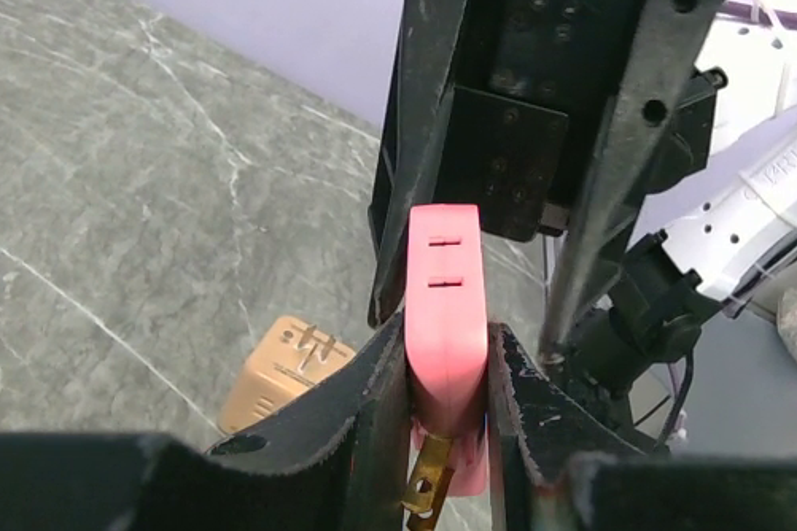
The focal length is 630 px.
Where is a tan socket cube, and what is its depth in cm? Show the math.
Pixel: (298, 356)
Edge pixels: (226, 401), (325, 332)
Apparent size = sqrt((325 - 226)^2 + (401 - 332)^2) = 121 px
Actual size ≈ 6.7 cm
Distance = focal length * actual size / apparent size = 630 * 6.7 / 121 = 34.9 cm
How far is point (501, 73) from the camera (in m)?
0.20
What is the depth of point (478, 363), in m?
0.12
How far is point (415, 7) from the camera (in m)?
0.18
